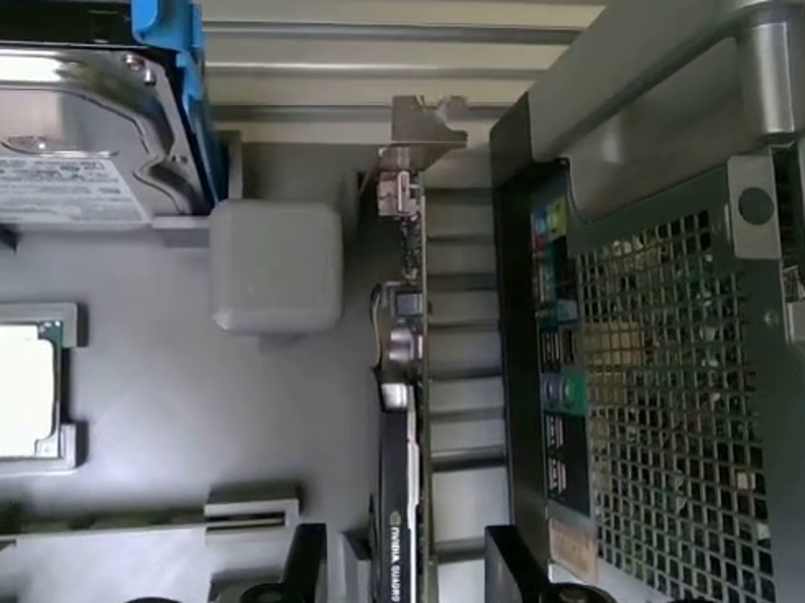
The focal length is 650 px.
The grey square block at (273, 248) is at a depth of 14.0 cm.
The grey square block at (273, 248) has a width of 2.8 cm.
